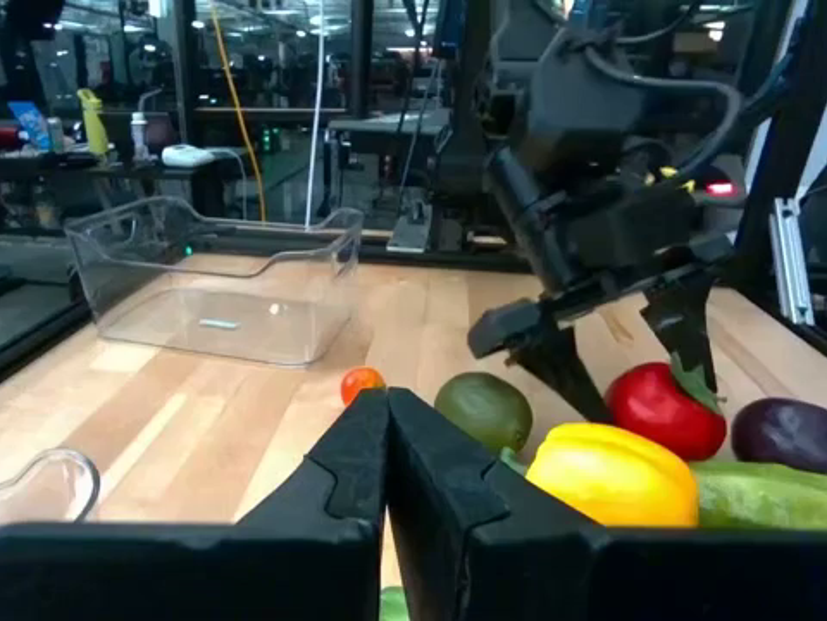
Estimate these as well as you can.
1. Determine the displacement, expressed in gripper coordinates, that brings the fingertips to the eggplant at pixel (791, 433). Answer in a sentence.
Measured from the fingertips in the gripper's frame, the eggplant at pixel (791, 433) lies 25.5 centimeters right, 11.8 centimeters down and 18.3 centimeters forward.
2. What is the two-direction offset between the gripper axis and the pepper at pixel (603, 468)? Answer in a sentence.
Aligning the claw with the pepper at pixel (603, 468) in the gripper's frame takes 11.6 centimeters right and 10.1 centimeters down.
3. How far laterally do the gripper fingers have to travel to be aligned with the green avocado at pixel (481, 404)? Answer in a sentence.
The left/right displacement of the green avocado at pixel (481, 404) relative to the tool tip is 8.4 centimeters right.
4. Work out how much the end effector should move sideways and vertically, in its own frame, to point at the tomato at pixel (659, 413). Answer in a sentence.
The sideways and vertical offset from the gripper's axis to the tomato at pixel (659, 413) is 18.5 centimeters right and 11.4 centimeters down.
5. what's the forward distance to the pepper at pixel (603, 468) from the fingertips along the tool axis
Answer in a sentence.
Counting only the direction the gripper points, the pepper at pixel (603, 468) is ahead of the jaw tips by 12.5 centimeters.
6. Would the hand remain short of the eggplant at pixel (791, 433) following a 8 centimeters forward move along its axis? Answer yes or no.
Yes.
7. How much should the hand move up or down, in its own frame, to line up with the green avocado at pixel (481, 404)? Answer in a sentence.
In the gripper frame, the vertical correction needed to align with the green avocado at pixel (481, 404) is 12.2 centimeters down.
